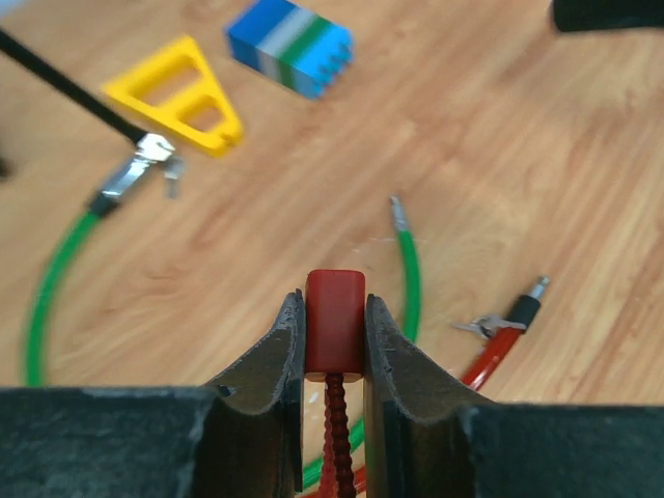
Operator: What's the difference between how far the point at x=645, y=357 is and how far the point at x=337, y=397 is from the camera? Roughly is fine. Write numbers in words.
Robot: nineteen centimetres
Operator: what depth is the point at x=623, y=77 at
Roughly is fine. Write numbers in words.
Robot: forty-two centimetres
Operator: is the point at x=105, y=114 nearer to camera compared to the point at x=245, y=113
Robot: yes
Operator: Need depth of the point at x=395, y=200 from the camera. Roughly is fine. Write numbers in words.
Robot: thirty-six centimetres
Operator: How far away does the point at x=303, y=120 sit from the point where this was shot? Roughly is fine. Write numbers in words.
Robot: forty-one centimetres
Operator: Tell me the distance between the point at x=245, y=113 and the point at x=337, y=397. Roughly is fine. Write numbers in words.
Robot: thirty-four centimetres
